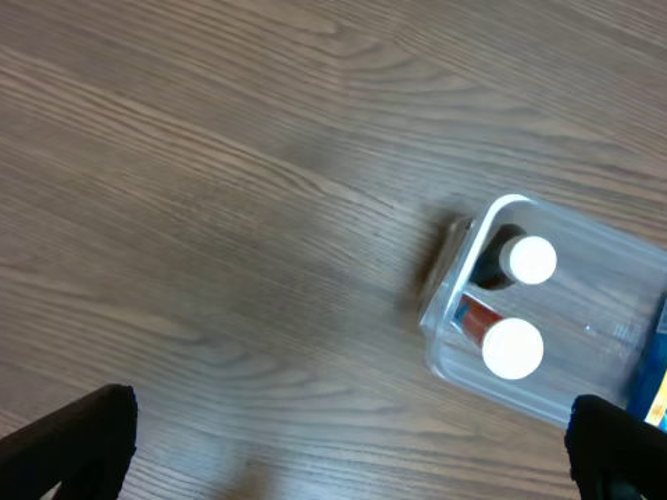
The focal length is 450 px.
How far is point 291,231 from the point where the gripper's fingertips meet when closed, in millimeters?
294

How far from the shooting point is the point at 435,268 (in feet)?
1.268

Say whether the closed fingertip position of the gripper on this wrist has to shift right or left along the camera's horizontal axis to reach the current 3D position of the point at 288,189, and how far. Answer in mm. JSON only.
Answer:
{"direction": "left", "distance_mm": 40}

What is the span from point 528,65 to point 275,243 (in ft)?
0.871

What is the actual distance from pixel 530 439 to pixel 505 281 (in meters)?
0.185

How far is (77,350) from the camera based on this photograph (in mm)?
384

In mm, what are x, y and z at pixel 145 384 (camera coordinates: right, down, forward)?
(-159, 113, 386)

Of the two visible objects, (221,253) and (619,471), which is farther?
(221,253)

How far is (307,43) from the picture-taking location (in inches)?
14.83

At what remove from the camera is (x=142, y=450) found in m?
0.389

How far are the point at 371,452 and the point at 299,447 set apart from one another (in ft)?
0.207

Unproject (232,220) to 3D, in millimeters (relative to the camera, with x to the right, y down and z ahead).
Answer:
(-84, -25, 382)

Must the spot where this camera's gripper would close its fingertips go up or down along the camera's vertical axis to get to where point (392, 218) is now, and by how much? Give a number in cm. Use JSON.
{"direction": "up", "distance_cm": 6.1}

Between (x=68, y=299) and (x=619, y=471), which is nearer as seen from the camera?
(x=619, y=471)

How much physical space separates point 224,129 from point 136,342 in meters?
0.193

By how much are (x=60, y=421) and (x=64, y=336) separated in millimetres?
359

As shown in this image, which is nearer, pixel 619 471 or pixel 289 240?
pixel 619 471

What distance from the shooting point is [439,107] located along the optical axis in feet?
1.251

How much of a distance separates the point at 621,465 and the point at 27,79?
1.501ft

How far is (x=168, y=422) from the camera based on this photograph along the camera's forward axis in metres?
0.388

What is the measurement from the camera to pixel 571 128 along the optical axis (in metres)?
0.384

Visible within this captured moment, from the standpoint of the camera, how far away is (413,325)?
38.9cm

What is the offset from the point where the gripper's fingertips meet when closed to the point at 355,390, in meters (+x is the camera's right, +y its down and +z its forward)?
(0.016, 0.088, 0.295)

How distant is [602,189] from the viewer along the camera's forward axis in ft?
1.271

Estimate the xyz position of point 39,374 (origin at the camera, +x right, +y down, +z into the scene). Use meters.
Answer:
(-0.246, 0.104, 0.384)
